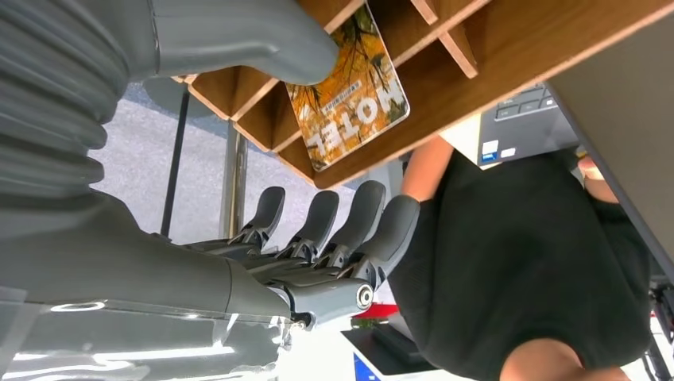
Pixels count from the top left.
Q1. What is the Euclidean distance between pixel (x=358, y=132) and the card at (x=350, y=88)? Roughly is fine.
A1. 21 mm

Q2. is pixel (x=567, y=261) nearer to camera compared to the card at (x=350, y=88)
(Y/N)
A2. N

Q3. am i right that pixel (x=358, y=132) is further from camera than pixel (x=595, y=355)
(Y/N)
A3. N

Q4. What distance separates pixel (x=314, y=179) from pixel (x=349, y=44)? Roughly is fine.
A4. 76 mm

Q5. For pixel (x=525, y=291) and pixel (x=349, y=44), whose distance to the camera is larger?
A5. Pixel (x=525, y=291)

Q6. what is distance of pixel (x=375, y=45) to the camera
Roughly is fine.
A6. 143 mm

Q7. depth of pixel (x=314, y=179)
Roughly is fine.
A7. 198 mm

